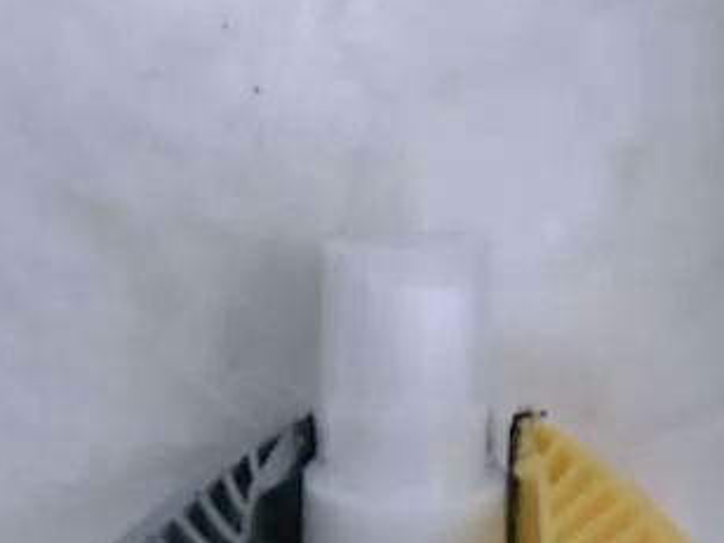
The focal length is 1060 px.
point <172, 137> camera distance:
12 centimetres
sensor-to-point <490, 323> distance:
13 centimetres
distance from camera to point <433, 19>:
12 centimetres
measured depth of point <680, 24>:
13 centimetres
